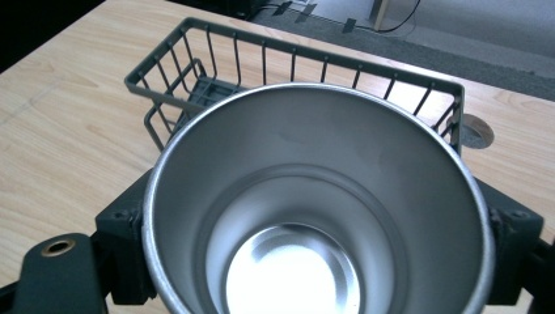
Guess how far the surface at column 92, row 17 is from the lens. Report lengths in centimeters. Answer in a sentence.
=> The distance from the camera to the surface at column 92, row 17 comes out to 42.6 cm.
The surface at column 94, row 145 vs the surface at column 258, row 71: is the first one farther from the camera?
=> no
What's the depth to the surface at column 471, row 98, in centimeters? Answer in a sentence.
=> Measured from the camera, the surface at column 471, row 98 is 33.6 cm away.
Which one is deeper in the image, the surface at column 79, row 123 or the surface at column 127, row 54? Answer in a sentence.
=> Looking at the surface at column 127, row 54 and the surface at column 79, row 123, the one further back is the surface at column 127, row 54.
How far would I have to move to get from the surface at column 471, row 98 to the surface at column 79, row 123 in a straight line, in centimeters? Answer in a sentence.
=> As the crow flies, the surface at column 471, row 98 to the surface at column 79, row 123 is 45.4 cm.
I want to know how far the surface at column 29, row 196 is from the camera. Report lengths in centimeters. Answer in a sentence.
=> From where the picture was taken, the surface at column 29, row 196 is about 26.7 cm away.
Find the real distance, not the image one, between the surface at column 29, row 196 and the surface at column 127, row 54. Report lengths in centimeters. Answer in a sentence.
=> From the surface at column 29, row 196 to the surface at column 127, row 54 it is 21.2 cm.
